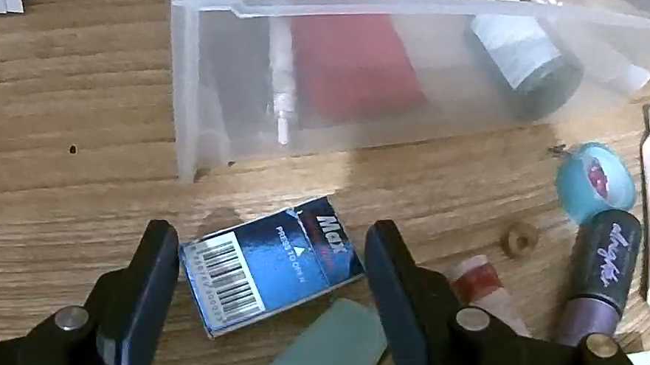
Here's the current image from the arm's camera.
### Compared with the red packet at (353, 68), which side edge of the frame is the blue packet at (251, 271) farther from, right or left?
right

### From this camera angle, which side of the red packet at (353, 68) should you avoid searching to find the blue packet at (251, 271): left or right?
right

